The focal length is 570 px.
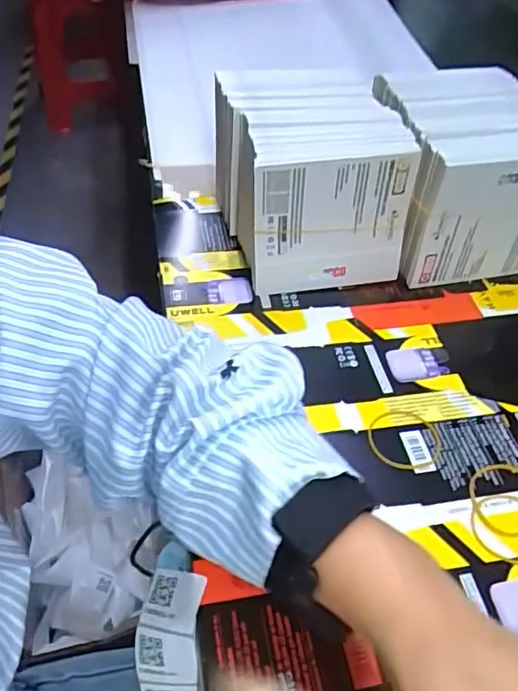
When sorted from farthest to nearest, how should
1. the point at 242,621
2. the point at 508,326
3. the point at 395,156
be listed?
1. the point at 508,326
2. the point at 395,156
3. the point at 242,621

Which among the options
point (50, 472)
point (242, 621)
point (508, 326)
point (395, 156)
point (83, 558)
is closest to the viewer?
point (242, 621)

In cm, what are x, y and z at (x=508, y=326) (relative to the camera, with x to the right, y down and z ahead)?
(19.8, -1.5, 45.3)

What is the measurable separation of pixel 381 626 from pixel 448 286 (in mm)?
340

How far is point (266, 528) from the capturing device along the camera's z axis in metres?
0.218

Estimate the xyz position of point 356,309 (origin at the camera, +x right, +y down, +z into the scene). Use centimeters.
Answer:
(7.9, -2.9, 46.1)

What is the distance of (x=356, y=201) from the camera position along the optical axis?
1.392 feet

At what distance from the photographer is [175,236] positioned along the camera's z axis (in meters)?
0.518

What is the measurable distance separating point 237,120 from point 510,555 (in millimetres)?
351

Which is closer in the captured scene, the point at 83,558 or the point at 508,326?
the point at 508,326

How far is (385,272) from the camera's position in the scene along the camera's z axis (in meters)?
0.474

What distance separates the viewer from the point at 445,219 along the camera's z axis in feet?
1.422

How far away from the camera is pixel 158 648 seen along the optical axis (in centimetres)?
30.6

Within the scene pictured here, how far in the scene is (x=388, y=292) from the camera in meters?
0.475

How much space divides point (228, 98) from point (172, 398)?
0.300 meters

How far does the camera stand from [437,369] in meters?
0.422

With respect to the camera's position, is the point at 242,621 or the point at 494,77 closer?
the point at 242,621

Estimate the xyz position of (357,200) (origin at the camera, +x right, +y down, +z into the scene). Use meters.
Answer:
(0.073, -0.108, 0.424)

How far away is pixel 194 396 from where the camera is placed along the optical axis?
0.241 meters

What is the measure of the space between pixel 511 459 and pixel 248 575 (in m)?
0.219

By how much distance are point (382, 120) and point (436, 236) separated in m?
0.097

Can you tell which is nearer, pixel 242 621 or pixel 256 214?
pixel 242 621

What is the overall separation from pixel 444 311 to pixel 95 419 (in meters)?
0.315
